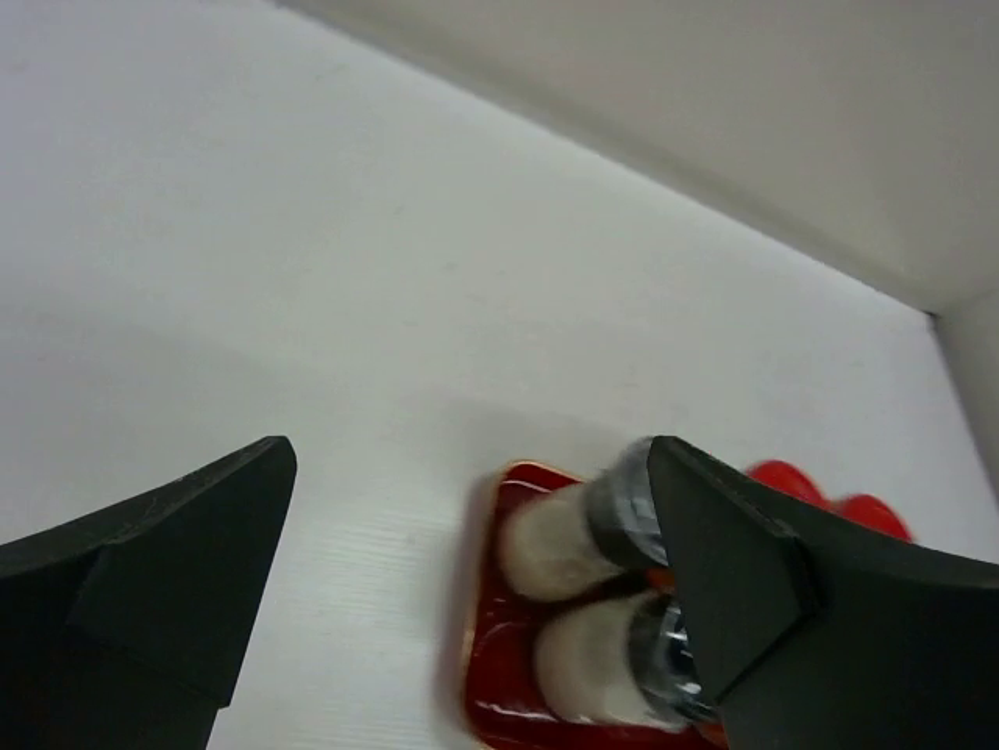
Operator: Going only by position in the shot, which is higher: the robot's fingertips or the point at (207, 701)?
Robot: the robot's fingertips
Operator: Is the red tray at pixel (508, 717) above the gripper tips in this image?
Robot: no
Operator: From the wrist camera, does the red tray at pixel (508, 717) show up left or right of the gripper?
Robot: right
